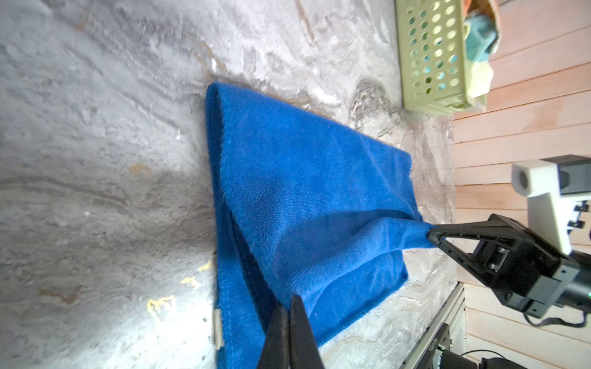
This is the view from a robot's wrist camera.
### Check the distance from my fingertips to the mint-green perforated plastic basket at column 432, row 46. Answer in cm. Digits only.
37.8

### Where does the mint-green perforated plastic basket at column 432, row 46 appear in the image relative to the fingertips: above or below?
above

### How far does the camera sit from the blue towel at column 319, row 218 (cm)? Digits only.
18.8

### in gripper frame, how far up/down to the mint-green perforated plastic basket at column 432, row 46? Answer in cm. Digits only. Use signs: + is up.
12.6

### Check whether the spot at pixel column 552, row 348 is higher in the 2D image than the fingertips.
no

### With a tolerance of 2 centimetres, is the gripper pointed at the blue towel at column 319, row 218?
no

